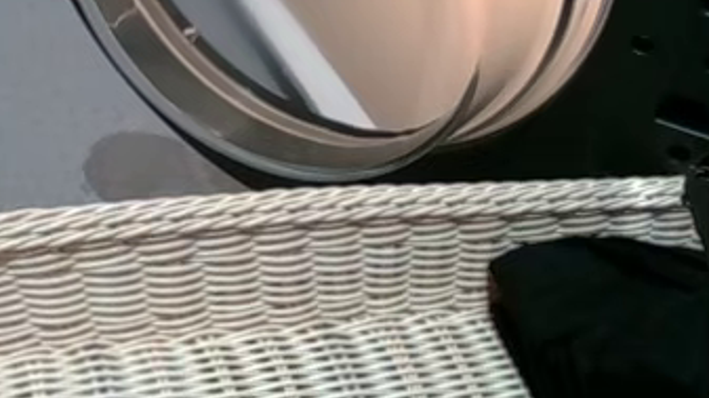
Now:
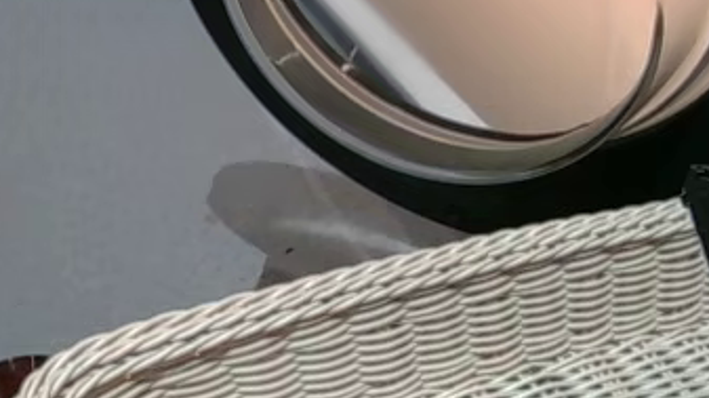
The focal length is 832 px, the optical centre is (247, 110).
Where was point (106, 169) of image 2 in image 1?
out of view
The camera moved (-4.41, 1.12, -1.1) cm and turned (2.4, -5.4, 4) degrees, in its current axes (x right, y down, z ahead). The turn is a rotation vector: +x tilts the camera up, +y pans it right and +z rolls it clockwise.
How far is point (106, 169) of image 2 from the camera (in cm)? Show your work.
Same point in image 1: out of view, so can't triangulate
Depth ≈ 92.4 cm
